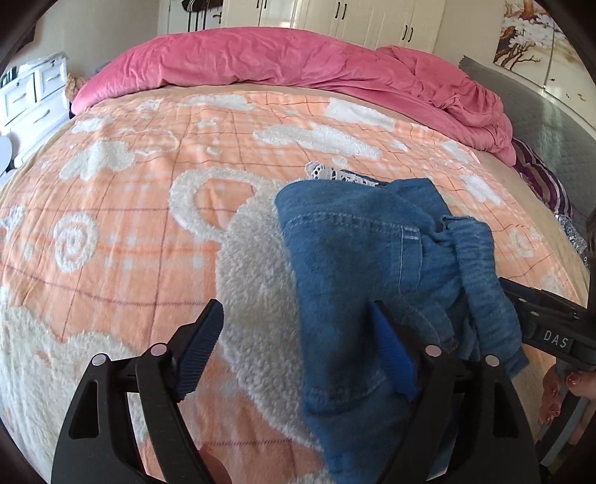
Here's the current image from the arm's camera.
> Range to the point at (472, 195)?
287 mm.
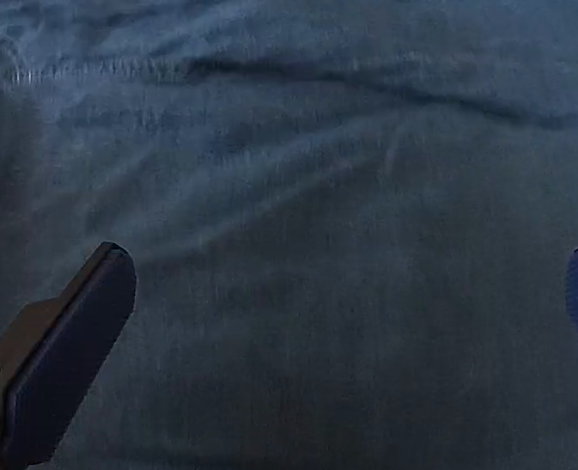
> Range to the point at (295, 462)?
142 mm.
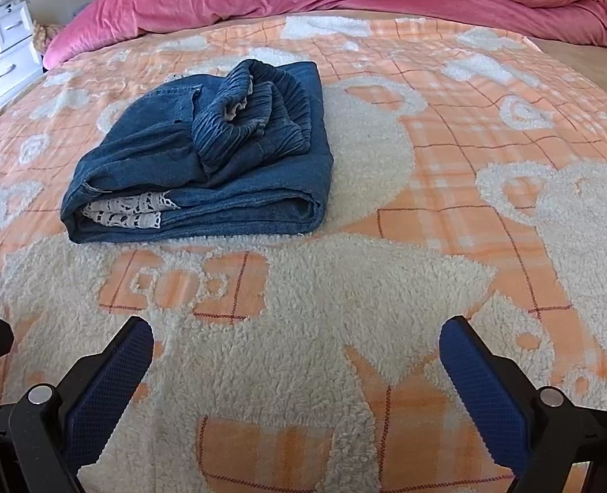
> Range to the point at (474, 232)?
188 mm.
